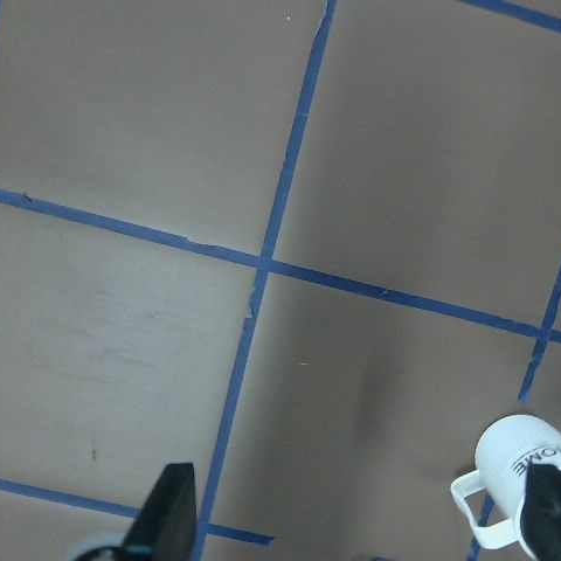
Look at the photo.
Question: How far must I push the gripper forward so the fingertips line up with the looped handle? Reply in plain English.
Answer: Close to 21.5 cm.

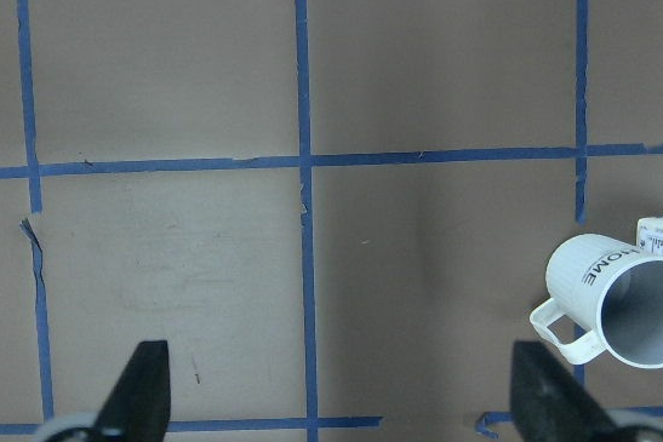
Question: How far must I push the gripper forward so the fingertips line up with the looped handle seen at (578, 351)? Reply in plain English.
Answer: Close to 25.1 cm.

